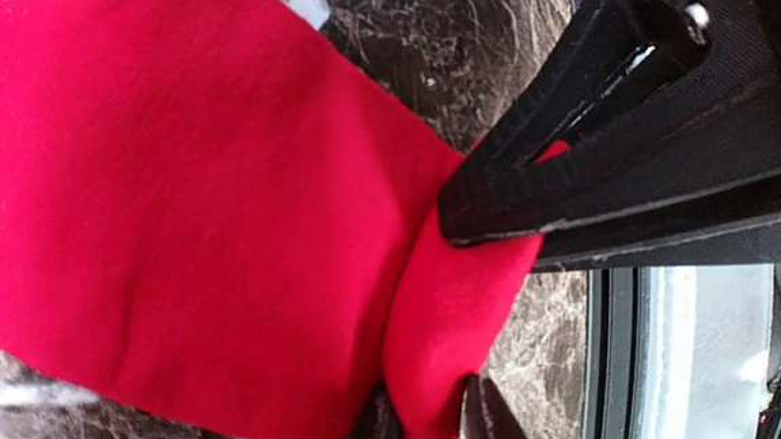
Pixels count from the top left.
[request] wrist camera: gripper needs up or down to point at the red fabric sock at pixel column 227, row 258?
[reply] Up.
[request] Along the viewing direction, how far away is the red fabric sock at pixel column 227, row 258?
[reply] 7.5 cm.
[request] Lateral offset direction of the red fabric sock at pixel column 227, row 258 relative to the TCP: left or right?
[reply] Left.
